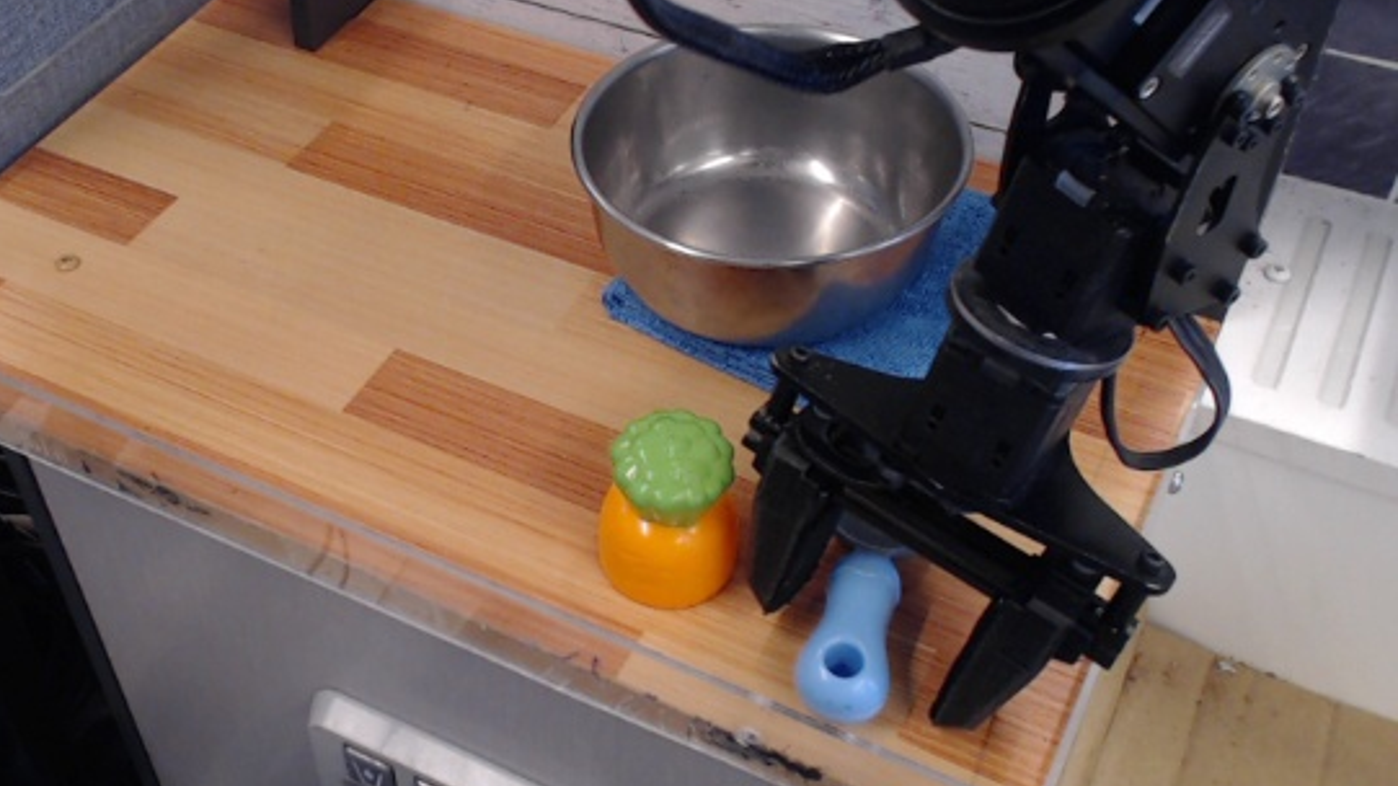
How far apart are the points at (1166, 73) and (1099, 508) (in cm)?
12.8
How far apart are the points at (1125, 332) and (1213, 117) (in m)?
0.063
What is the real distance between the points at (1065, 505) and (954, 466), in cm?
2.9
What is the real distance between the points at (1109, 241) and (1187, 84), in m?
0.042
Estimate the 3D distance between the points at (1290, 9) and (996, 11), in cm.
8.1
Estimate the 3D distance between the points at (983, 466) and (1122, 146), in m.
0.075
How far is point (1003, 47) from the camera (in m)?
0.239
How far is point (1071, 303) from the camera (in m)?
0.318
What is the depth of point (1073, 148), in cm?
32.3
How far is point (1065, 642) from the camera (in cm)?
36.4
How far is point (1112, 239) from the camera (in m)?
0.306
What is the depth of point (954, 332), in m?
0.340
